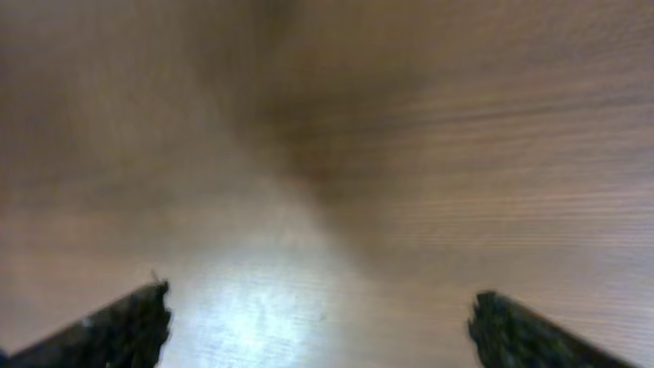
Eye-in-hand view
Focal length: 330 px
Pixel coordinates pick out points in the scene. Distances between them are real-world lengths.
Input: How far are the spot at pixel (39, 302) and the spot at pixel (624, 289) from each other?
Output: 588mm
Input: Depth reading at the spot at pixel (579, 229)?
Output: 141mm
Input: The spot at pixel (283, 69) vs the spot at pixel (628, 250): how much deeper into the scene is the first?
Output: 68mm
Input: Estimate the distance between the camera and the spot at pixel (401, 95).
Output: 170mm
